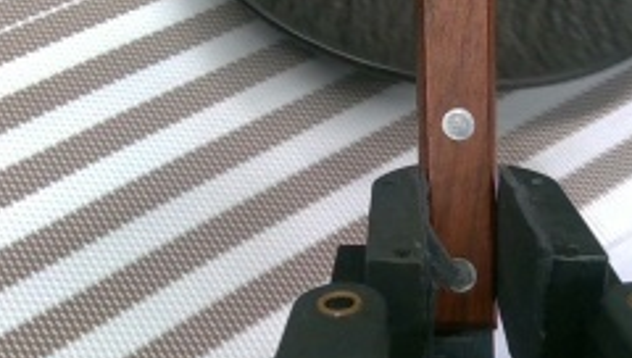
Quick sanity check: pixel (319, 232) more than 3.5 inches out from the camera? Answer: Yes.
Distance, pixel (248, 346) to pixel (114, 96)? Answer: ~4 inches
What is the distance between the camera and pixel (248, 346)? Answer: 6 inches or so.
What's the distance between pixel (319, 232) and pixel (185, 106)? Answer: Close to 2 inches.
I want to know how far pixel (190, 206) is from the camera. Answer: Depth: 7 inches.
